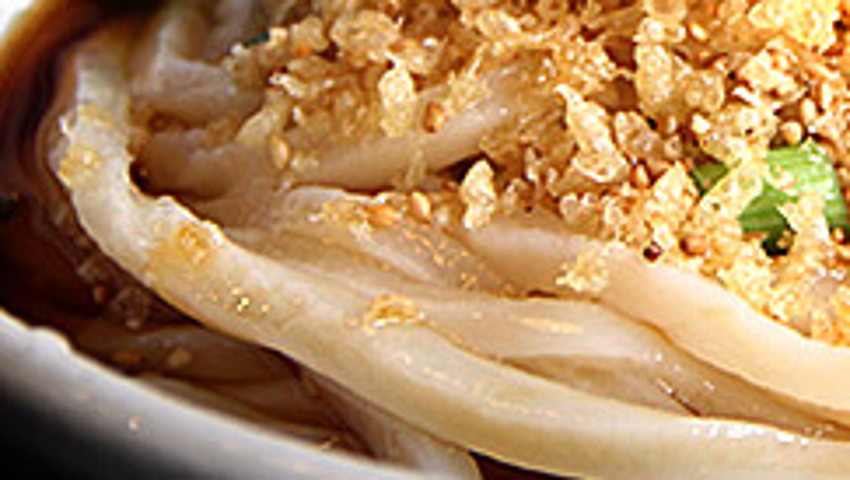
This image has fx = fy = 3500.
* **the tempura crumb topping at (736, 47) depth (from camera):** 0.31 m
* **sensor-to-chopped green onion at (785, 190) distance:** 0.30 m
